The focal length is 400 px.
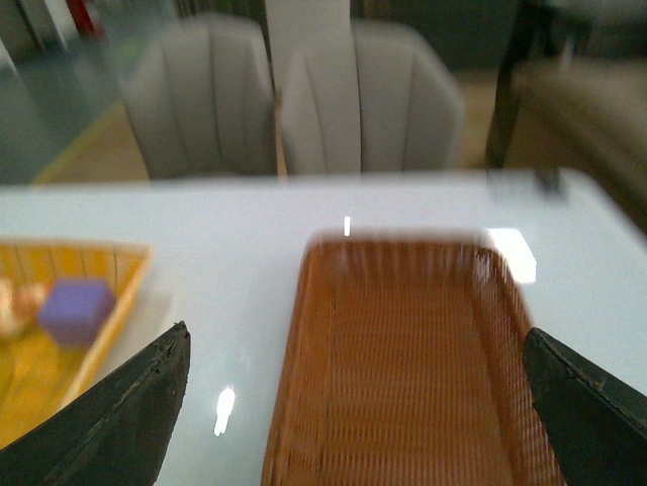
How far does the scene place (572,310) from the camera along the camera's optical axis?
1.665ft

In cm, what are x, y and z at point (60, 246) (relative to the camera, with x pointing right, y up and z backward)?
(-34.9, 0.2, -52.9)

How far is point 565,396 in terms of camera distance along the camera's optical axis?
83 mm

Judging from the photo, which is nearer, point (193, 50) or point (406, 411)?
point (406, 411)

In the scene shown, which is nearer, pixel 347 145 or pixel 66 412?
pixel 66 412

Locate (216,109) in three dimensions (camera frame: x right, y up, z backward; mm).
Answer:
(-311, 401, -1167)

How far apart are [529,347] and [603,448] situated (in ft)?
0.085

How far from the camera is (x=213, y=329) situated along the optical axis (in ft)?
1.629

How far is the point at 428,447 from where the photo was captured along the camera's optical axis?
37.8 cm

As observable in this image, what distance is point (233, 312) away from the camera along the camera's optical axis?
0.516 meters

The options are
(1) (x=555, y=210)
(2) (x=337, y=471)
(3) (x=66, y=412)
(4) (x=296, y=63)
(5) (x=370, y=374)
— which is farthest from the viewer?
(4) (x=296, y=63)

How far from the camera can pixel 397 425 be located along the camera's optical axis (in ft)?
1.295

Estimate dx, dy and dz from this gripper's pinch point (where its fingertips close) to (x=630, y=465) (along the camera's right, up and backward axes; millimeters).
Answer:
(45, -15, 31)

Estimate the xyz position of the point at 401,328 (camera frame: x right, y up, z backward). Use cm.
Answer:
(9.4, -9.7, -48.6)

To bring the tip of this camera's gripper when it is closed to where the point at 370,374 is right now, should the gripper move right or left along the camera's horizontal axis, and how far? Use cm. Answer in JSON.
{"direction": "right", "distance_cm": 4.3}

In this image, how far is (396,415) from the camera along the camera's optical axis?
40.4cm

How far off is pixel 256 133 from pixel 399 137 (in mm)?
404

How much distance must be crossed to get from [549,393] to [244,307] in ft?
1.520

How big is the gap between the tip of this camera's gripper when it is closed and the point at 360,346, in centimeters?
38.0

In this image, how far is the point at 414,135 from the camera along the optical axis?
1027mm

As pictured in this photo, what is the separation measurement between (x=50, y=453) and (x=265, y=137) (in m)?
1.139

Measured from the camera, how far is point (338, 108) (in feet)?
3.280

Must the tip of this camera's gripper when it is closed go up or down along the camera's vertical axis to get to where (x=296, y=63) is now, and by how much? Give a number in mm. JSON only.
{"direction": "up", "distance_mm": 456}

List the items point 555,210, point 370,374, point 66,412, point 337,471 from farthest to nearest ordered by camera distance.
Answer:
point 555,210, point 370,374, point 337,471, point 66,412

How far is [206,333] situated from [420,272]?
283 mm

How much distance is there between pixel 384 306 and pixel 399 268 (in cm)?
5.5

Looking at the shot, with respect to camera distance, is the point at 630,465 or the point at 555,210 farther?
the point at 555,210
